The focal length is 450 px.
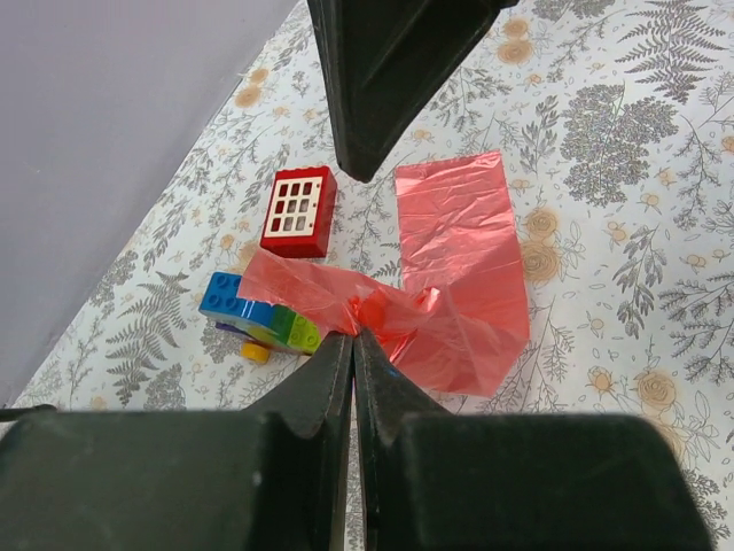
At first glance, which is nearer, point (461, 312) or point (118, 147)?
point (461, 312)

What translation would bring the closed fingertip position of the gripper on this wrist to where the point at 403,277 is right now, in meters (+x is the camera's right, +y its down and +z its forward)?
(0.046, -0.020, 0.297)

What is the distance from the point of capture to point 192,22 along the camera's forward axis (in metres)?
0.585

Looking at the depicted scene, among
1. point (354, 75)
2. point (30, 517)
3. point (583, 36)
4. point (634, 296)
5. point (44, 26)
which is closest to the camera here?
point (30, 517)

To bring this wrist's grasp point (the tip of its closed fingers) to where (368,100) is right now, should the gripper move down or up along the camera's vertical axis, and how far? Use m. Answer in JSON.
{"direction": "up", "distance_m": 0.085}

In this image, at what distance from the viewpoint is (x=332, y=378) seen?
9.5 cm

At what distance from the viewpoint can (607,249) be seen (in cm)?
40.4

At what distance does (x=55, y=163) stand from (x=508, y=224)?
0.491m

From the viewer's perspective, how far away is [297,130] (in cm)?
57.5

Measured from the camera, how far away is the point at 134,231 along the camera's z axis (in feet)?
1.902

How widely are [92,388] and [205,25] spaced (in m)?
0.485

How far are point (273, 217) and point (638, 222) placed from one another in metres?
0.354

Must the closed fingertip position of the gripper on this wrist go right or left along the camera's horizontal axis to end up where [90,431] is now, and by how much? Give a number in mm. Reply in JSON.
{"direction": "left", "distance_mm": 18}

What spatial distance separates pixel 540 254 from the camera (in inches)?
16.48

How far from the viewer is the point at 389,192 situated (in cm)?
49.5

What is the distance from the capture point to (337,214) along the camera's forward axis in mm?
501

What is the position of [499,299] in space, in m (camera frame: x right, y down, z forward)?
(0.129, 0.018, 0.409)

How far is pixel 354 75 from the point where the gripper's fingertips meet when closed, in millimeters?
92

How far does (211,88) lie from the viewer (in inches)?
25.28

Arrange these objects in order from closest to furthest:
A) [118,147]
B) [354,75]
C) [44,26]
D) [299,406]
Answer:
[299,406]
[354,75]
[44,26]
[118,147]

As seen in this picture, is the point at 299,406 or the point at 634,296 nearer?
the point at 299,406

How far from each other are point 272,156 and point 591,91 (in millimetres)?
373

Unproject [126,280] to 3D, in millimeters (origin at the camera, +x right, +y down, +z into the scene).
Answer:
(-282, 1, 546)

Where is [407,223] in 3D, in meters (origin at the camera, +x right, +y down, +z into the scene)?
(0.052, -0.059, 0.471)

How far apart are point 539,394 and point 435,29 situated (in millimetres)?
304

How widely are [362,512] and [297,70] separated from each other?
654 mm

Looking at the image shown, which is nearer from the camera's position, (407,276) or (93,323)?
(407,276)
